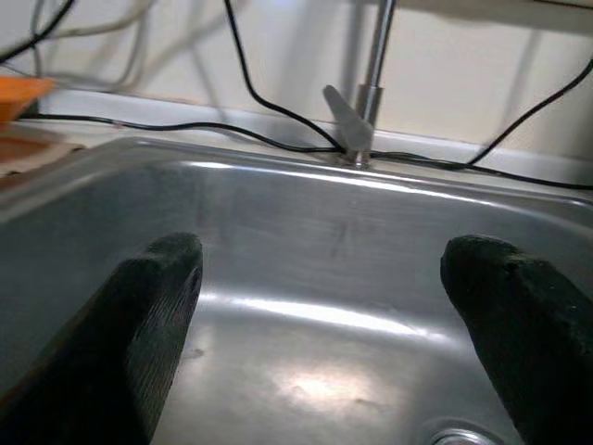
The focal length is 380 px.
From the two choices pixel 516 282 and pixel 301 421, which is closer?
pixel 516 282

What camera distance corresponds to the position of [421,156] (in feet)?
1.55

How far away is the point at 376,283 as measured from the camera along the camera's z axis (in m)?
0.43

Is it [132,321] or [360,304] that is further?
[360,304]

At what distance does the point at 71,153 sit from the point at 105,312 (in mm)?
338

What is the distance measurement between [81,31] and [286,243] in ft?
1.15

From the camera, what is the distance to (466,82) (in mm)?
451

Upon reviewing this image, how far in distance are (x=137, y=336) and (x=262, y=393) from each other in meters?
0.32

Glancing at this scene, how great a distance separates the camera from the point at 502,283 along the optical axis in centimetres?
7.6

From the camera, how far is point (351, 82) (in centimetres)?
45.8

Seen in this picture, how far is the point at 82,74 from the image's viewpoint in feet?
1.51

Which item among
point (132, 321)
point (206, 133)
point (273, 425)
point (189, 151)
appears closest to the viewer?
point (132, 321)

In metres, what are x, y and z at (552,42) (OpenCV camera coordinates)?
(0.296, -0.207, 0.431)

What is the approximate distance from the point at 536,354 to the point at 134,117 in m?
0.49

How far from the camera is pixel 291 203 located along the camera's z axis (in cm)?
40.4

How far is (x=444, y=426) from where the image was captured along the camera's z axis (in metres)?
0.35

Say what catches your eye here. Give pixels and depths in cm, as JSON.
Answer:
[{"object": "faucet", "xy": [370, 107], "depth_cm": 40.3}]

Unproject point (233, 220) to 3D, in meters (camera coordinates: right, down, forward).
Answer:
(-0.071, 0.000, 0.405)
